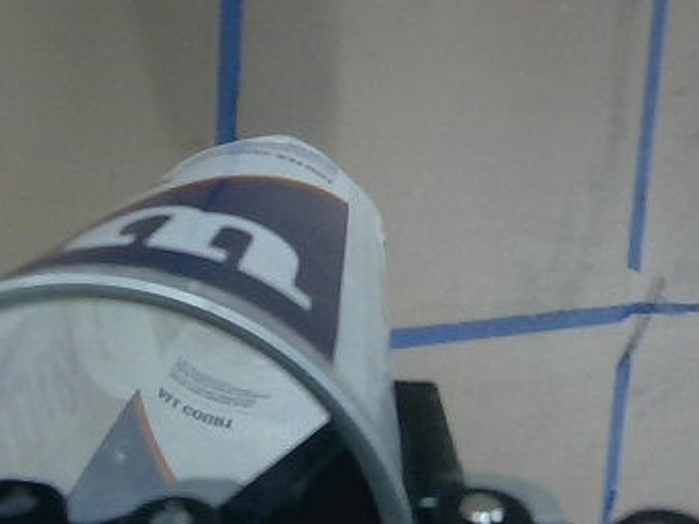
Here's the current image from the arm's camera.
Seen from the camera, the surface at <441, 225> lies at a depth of 18 inches.
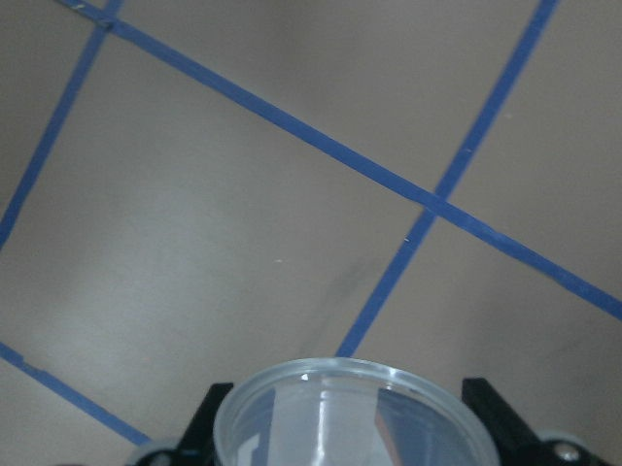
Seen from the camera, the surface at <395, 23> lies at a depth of 11 inches.
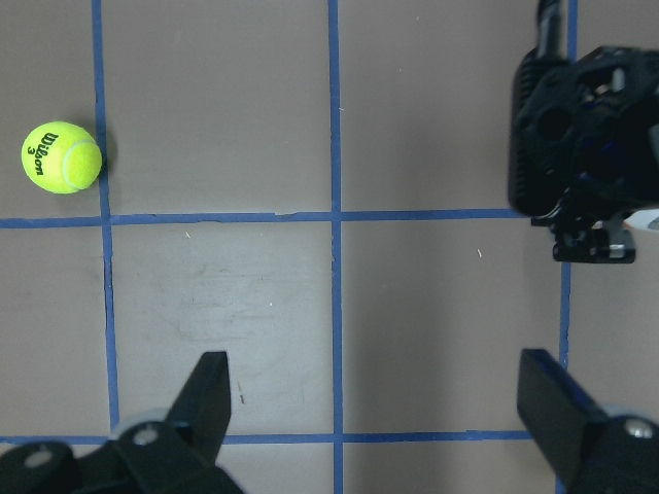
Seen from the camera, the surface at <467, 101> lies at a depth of 20 inches.
